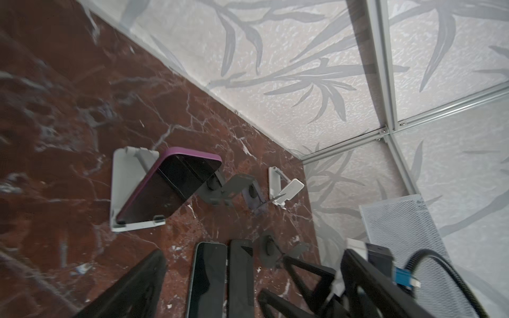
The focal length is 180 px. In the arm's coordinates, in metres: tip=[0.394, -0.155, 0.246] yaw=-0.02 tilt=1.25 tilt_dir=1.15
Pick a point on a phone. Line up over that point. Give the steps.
Phone: at (170, 189)
Spot straight below the gripper: (105, 277)
Error right in the image ≈ 0.006 m
Error up in the image ≈ 0.080 m
Image right, in the arm's axes = (cos(yaw), sin(yaw)) = (cos(-0.02), sin(-0.02)) = (1.000, -0.020)
Image up, in the arm's axes = (-sin(yaw), cos(yaw)) = (0.020, 1.000)
Move = error right × image right + error up × image up = 0.006 × (1.000, -0.020) + 0.080 × (0.020, 1.000) = (0.008, 0.080) m
Goal = tip + move = (0.394, -0.155) + (0.008, 0.080) = (0.402, -0.075) m
Length of the move = √(0.008² + 0.080²) = 0.080 m
Lined up before the move (within 0.02 m)? 0.080 ≥ 0.02, so no
